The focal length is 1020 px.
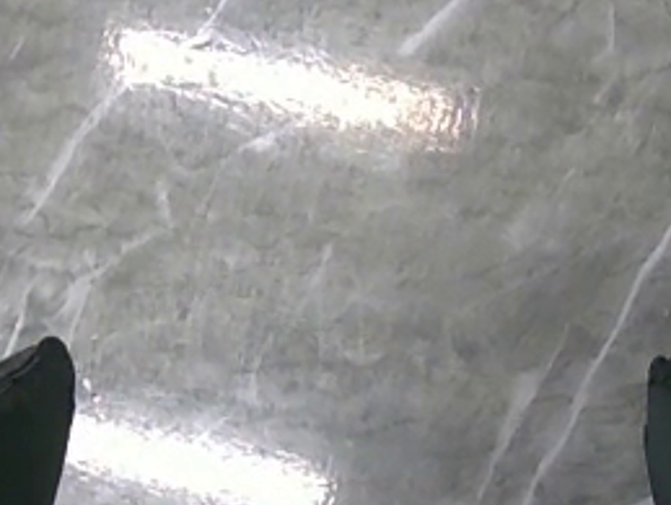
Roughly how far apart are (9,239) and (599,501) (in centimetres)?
16.2

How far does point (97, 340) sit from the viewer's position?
0.855 ft

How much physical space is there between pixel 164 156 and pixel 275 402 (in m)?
0.07

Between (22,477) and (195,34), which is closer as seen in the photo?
(22,477)

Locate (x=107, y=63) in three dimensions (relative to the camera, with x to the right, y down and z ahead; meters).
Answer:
(-0.057, -0.047, 0.257)

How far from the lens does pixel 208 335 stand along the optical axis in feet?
0.84

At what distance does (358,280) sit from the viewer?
252mm

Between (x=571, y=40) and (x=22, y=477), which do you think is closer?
(x=22, y=477)

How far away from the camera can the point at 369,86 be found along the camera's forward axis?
9.82 inches

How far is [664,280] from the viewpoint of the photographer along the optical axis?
24.3 centimetres

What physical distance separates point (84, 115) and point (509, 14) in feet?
0.36

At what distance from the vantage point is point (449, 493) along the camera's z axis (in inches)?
9.91

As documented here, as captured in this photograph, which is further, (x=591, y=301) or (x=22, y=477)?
(x=591, y=301)

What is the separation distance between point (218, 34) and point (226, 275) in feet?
0.20

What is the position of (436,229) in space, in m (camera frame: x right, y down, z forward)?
(0.025, -0.006, 0.249)

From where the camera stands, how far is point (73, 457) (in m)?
0.26

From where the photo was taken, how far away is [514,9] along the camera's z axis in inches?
9.62

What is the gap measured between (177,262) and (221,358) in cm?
2.6

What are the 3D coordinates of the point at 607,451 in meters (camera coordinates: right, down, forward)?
(0.067, 0.049, 0.247)

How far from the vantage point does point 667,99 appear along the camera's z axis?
24.1cm

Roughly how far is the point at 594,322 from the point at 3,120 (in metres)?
0.16
